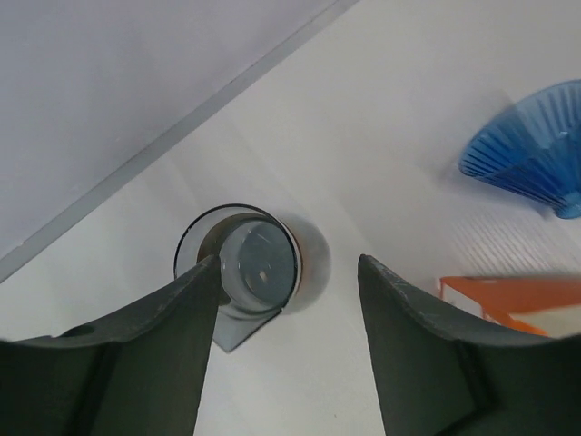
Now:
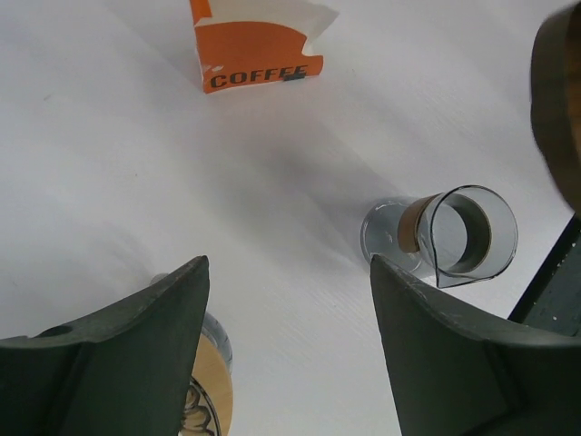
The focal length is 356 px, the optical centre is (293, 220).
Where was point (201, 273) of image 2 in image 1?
on the gripper
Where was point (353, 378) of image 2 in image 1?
out of view
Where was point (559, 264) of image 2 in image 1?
out of view
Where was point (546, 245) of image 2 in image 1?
out of view
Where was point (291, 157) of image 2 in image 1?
out of view
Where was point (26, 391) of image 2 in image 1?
on the gripper
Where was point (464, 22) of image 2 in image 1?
out of view
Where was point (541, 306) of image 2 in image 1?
out of view
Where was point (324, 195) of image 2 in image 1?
out of view
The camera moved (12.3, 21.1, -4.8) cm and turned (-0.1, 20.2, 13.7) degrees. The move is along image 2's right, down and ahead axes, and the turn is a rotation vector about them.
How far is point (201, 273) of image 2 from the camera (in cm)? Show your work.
Match in image 1: it moves with the camera, so can't triangulate
Estimated depth ≈ 13.6 cm
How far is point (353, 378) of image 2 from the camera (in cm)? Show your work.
Match in image 1: out of view, so can't triangulate
Estimated depth ≈ 36.6 cm
